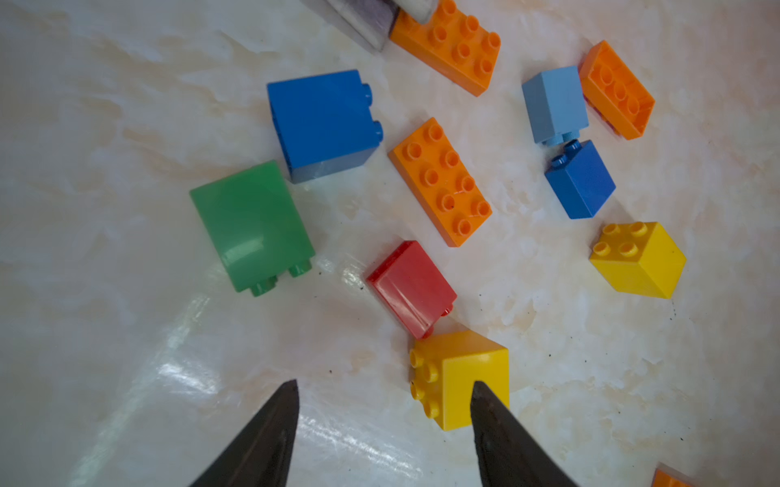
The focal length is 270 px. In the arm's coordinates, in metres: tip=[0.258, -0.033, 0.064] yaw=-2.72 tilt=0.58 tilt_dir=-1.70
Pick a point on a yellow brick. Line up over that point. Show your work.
Yellow brick: at (456, 359)
Going straight down, the gripper lands at: (352, 340)
Error right in the picture: about 0.046 m
Error up in the picture: about -0.004 m
Picture right, in the arm's axes = (cos(yaw), sin(yaw)) = (cos(-2.72), sin(-2.72)) = (-0.912, -0.409)
Picture up, in the arm's axes = (-sin(yaw), cos(yaw)) = (0.409, -0.912)
Move = error right * picture right + error up * picture up = 0.046 * (-0.912, -0.409) + (-0.004) * (0.409, -0.912) = (-0.044, -0.015) m
Goal = tip + move = (0.258, -0.033) + (-0.044, -0.015) = (0.214, -0.048) m
Length of the move = sqrt((-0.044)^2 + (-0.015)^2) = 0.046 m
Lined up to begin with (within 0.02 m)? 0.046 >= 0.02, so no
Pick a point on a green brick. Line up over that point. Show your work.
Green brick: at (245, 205)
Going straight down, the gripper lands at: (352, 340)
Error right in the picture: about -0.046 m
Error up in the picture: about 0.062 m
Picture right, in the arm's axes = (cos(yaw), sin(yaw)) = (cos(-2.72), sin(-2.72)) = (-0.912, -0.409)
Picture up, in the arm's axes = (-sin(yaw), cos(yaw)) = (0.409, -0.912)
Move = error right * picture right + error up * picture up = -0.046 * (-0.912, -0.409) + 0.062 * (0.409, -0.912) = (0.067, -0.038) m
Goal = tip + move = (0.258, -0.033) + (0.067, -0.038) = (0.325, -0.071) m
Length of the move = sqrt(0.067^2 + (-0.038)^2) = 0.077 m
Lined up to begin with (within 0.02 m)? 0.077 >= 0.02, so no
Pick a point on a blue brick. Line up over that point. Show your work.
Blue brick: at (329, 132)
Going straight down, the gripper lands at: (352, 340)
Error right in the picture: about -0.016 m
Error up in the picture: about 0.092 m
Picture right, in the arm's axes = (cos(yaw), sin(yaw)) = (cos(-2.72), sin(-2.72)) = (-0.912, -0.409)
Picture up, in the arm's axes = (-sin(yaw), cos(yaw)) = (0.409, -0.912)
Move = error right * picture right + error up * picture up = -0.016 * (-0.912, -0.409) + 0.092 * (0.409, -0.912) = (0.052, -0.077) m
Goal = tip + move = (0.258, -0.033) + (0.052, -0.077) = (0.310, -0.110) m
Length of the move = sqrt(0.052^2 + (-0.077)^2) = 0.093 m
Lined up to begin with (within 0.02 m)? 0.093 >= 0.02, so no
